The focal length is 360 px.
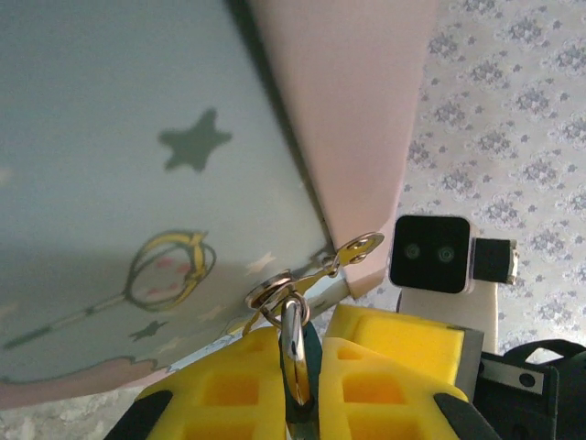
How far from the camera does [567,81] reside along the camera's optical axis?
1.887 feet

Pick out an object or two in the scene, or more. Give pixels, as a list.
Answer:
- padlock (318, 360)
- light blue cartoon box (138, 137)
- metal hasp (352, 250)

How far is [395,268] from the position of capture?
0.661 ft

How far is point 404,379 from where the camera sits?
6.8 cm

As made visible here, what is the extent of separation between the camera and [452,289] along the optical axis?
184 mm

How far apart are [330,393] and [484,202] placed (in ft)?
2.045

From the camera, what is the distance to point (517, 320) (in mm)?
596

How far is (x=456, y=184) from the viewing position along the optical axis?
607 mm

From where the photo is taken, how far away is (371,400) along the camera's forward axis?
0.070 meters

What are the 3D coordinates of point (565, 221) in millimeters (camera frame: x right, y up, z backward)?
(438, -1, -581)

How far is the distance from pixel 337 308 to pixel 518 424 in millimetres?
88

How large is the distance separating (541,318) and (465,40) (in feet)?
1.578

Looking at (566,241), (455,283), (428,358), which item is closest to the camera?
(428,358)

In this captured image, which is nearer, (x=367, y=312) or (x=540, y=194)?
(x=367, y=312)

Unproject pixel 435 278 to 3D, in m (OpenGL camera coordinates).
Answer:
(0.073, -0.031, -0.190)

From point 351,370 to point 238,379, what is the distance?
0.88 inches

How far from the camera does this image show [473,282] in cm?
18.9

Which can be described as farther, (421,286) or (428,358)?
(421,286)
